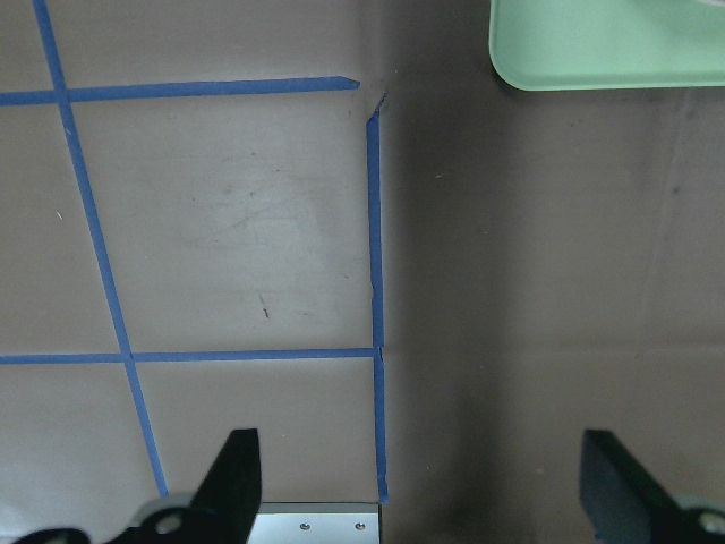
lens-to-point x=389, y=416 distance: 51.7 cm
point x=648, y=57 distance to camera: 38.2 cm
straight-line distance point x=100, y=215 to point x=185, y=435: 23.5 cm
